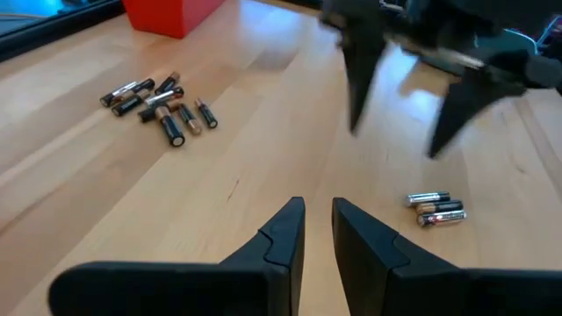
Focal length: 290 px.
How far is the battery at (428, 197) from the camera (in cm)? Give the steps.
Actual size ≈ 4.2 cm
Edges: (404, 201), (449, 194)
Size in the image = √((449 - 404)² + (201 - 194)²) = 46 px
Distance = focal length × actual size / size in the image = 290 × 4.2 / 46 = 26.5 cm
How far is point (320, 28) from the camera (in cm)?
52.9
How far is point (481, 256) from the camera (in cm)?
22.1
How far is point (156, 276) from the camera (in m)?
0.035
